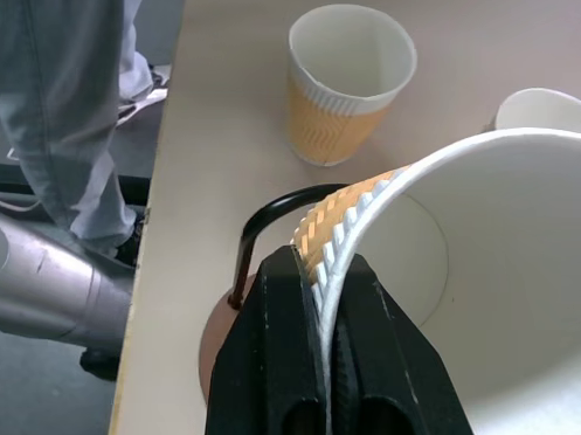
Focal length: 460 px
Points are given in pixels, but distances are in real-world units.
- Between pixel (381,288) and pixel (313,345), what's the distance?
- 16 millimeters
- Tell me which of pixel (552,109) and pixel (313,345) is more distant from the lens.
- pixel (552,109)
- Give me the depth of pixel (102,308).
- 457 millimeters
